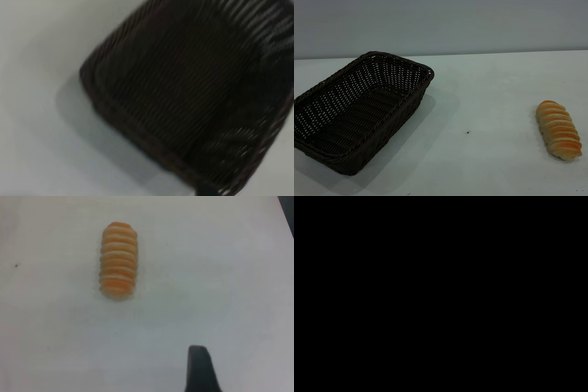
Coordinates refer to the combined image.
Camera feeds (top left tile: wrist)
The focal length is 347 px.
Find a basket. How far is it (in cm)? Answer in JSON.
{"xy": [194, 86], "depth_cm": 45.5}
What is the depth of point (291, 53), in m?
0.435
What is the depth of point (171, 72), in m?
0.448
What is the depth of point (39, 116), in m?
0.385
